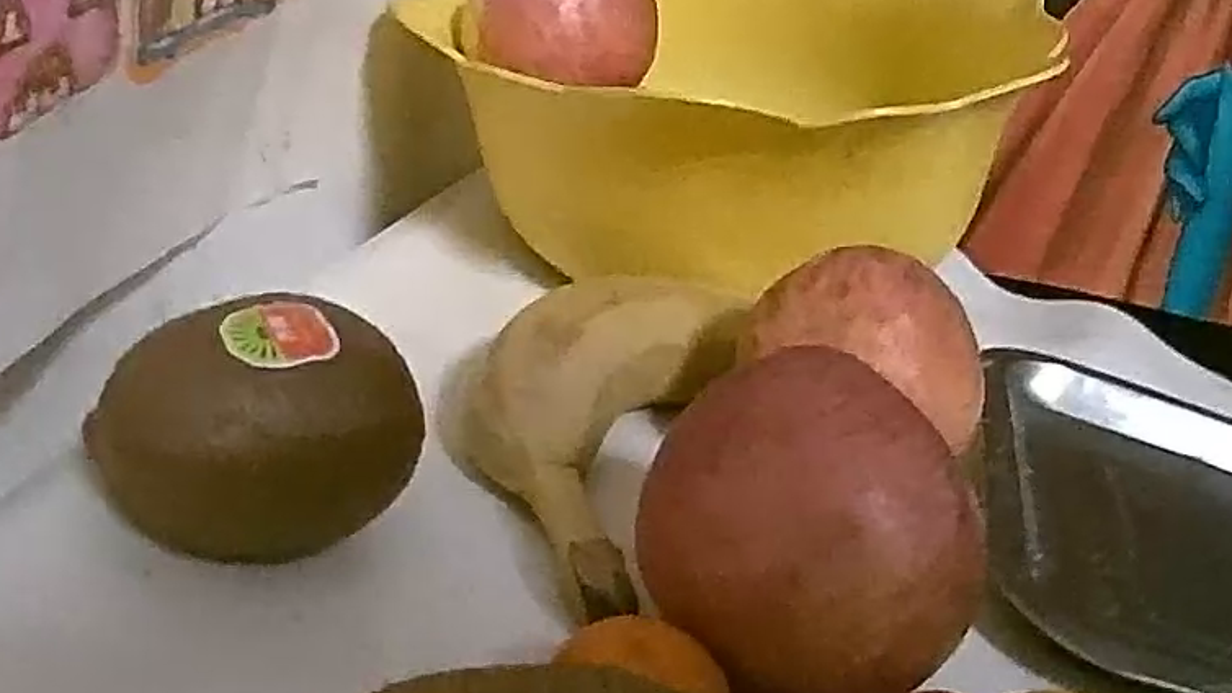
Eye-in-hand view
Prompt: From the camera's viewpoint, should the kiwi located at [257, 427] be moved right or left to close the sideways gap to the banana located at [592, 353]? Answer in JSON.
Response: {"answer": "right"}

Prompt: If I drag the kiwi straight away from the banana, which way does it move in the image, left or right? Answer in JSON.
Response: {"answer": "left"}

